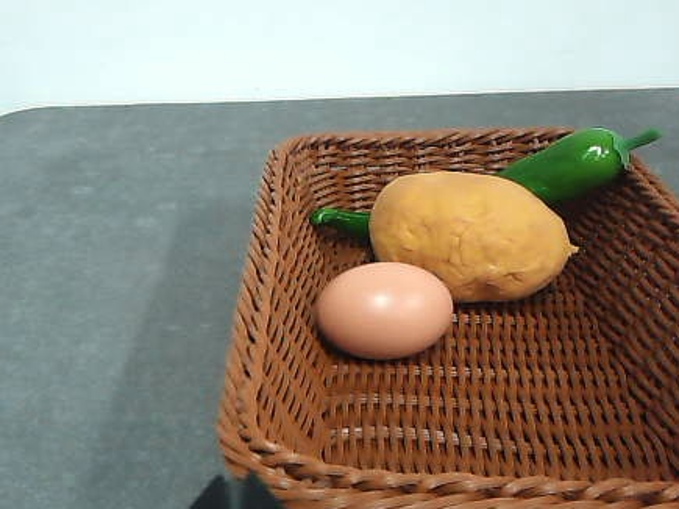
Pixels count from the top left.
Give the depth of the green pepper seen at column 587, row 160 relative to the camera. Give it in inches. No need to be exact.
Roughly 14in from the viewpoint.
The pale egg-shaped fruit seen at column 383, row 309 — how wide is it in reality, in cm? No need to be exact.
Looks like 6cm.
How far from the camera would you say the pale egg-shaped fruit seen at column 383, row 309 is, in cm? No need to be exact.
Maybe 30cm.
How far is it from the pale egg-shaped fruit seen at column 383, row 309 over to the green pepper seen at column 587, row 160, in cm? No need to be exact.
Roughly 15cm in a straight line.
